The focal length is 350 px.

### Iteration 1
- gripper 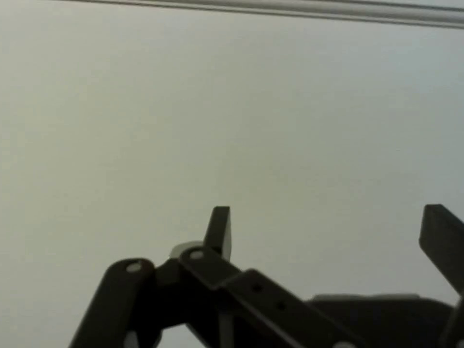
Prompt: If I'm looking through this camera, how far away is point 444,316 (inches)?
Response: 3.4 in.


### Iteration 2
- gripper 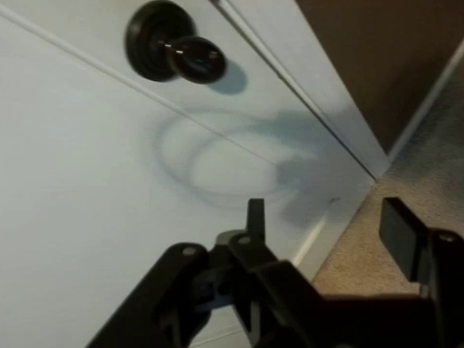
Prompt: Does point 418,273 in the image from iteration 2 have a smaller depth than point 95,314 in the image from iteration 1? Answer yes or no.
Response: No.

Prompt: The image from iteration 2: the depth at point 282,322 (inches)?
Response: 3.3 in.

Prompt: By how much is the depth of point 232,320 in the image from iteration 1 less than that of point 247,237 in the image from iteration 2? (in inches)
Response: 1.1 in.

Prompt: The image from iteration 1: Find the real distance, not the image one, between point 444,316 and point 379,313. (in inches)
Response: 0.6 in.

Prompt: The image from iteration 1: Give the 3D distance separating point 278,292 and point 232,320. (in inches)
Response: 0.7 in.

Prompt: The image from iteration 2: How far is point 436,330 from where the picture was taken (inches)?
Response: 3.0 in.

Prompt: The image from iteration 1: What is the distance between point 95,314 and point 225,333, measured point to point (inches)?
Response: 1.4 in.

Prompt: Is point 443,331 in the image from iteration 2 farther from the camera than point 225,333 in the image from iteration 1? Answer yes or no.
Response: No.

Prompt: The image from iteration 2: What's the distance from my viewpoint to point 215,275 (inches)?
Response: 4.6 in.

